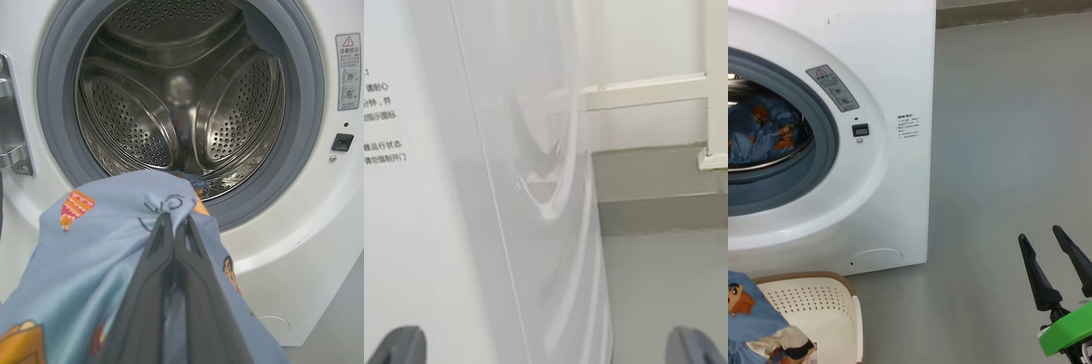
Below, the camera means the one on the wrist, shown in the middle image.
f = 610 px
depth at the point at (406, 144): 11.3 in
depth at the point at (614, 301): 36.7 in
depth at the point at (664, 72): 42.5 in
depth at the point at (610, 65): 42.9 in
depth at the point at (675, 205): 42.1 in
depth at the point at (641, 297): 36.7 in
